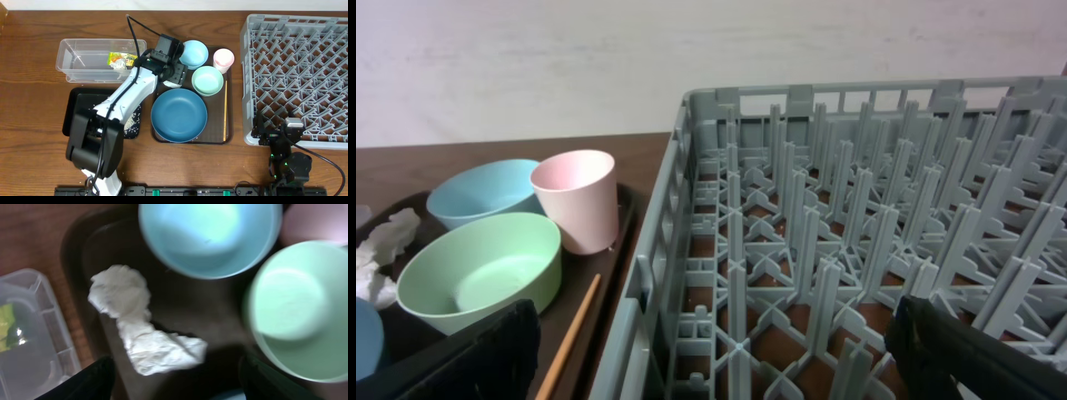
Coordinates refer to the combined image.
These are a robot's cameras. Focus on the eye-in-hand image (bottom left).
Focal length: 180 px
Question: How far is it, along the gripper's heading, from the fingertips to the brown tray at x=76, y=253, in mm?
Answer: approx. 124 millimeters

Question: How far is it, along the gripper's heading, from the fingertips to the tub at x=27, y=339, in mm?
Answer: approx. 74 millimeters

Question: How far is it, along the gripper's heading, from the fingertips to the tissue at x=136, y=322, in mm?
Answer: approx. 69 millimeters

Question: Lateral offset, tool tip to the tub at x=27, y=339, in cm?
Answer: 15.2 centimeters left

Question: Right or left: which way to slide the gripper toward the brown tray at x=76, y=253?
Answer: left

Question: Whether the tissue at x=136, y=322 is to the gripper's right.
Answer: no

